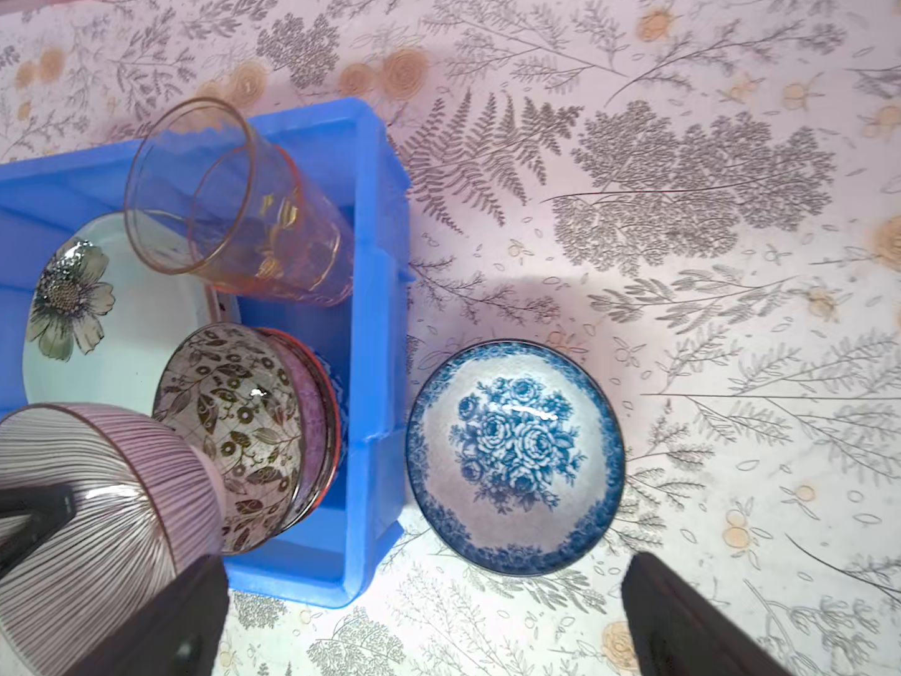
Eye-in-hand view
In comparison to the pink-striped bowl near (148, 477), how is the blue-white bowl near (514, 430) placed relative to the camera: farther or closer? -> farther
Locate the blue-white bowl near (514, 430) first; is the pink-striped bowl near (148, 477) on its left or right side in the image? -> left
